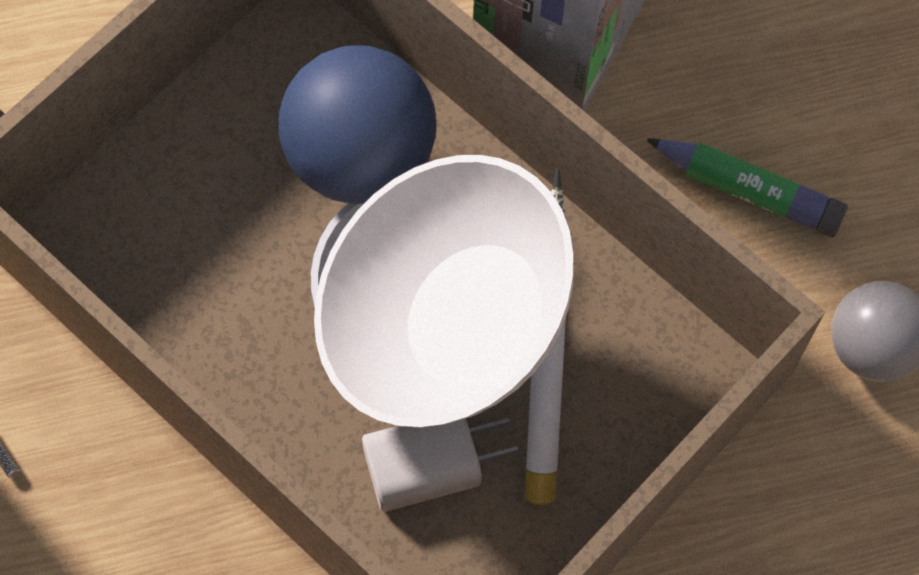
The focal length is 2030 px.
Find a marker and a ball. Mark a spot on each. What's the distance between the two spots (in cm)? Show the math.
Marker: pixel (755, 185), depth ~ 88.9 cm
Ball: pixel (356, 122), depth ~ 82.4 cm
Gap in the image plane ~ 17.3 cm
Depth gap = 88.9 - 82.4 = 6.5 cm
Distance = sqrt(gap in the image plane**2 + depth gap**2) = sqrt(17.3**2 + 6.5**2) = 18.5 cm
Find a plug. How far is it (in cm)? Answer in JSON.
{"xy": [426, 461], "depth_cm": 83.1}
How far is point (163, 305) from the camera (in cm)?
87.7
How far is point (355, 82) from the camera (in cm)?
82.8
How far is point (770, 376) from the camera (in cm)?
80.9
